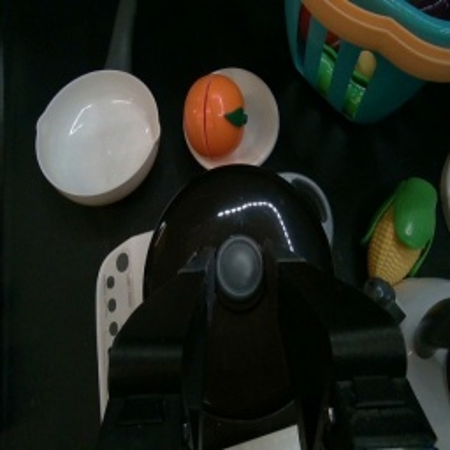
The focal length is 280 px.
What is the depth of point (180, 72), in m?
0.33
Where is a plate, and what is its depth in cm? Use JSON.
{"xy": [262, 116], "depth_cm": 29.8}
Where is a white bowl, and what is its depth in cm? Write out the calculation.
Location: (99, 132)
Endpoints: (57, 93), (143, 179)
Apparent size = √((143 - 57)² + (179 - 93)²) = 122 px
Actual size ≈ 12.0 cm
Distance = focal length · actual size / apparent size = 280 · 12.0 / 122 = 27.5 cm
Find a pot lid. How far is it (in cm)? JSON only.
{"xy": [238, 266], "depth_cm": 14.2}
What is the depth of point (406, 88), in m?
0.23
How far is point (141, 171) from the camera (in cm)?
26.2
